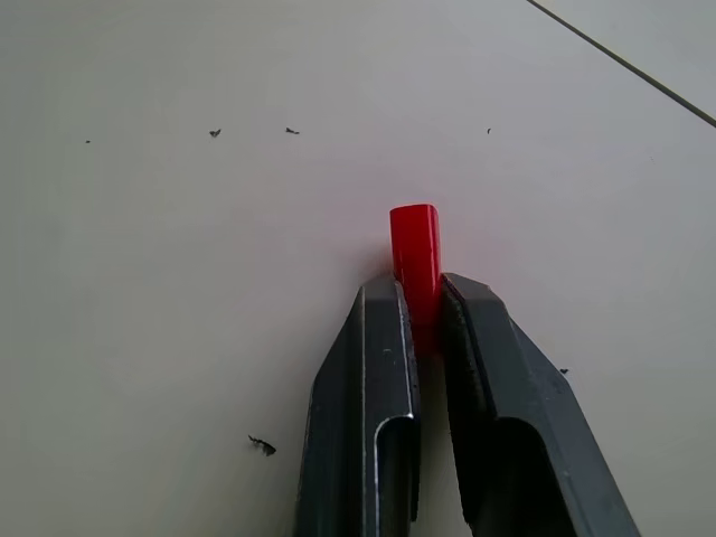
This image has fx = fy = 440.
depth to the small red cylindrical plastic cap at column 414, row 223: 10.0 cm.
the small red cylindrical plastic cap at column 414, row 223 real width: 1.0 cm.
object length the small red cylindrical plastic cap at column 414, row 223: 2.9 cm.
